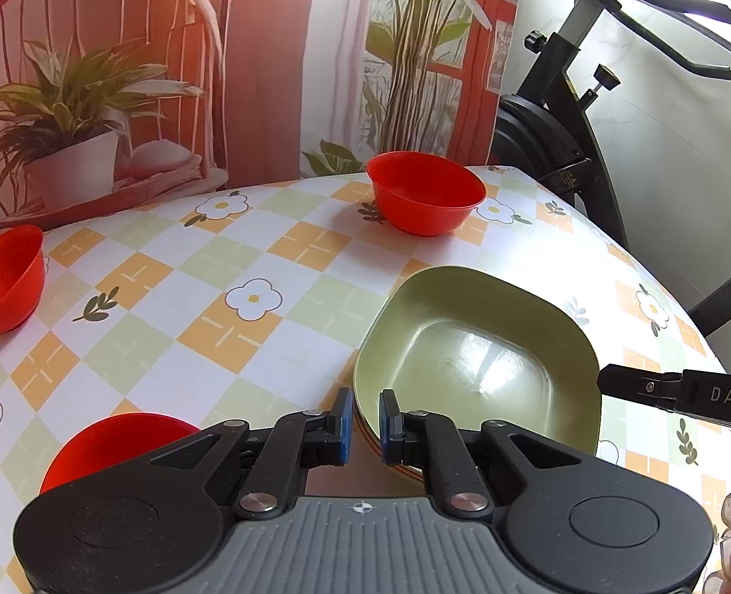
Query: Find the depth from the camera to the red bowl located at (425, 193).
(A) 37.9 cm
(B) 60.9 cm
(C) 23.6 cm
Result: A
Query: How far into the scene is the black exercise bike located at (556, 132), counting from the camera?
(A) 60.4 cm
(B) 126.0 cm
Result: A
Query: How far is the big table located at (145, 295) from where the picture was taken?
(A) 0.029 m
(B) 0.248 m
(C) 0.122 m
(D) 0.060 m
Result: B
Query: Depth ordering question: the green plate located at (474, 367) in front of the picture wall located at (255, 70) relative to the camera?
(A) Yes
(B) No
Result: A
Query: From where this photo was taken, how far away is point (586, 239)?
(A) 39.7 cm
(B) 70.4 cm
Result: A
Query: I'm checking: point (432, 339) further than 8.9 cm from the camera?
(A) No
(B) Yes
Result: B
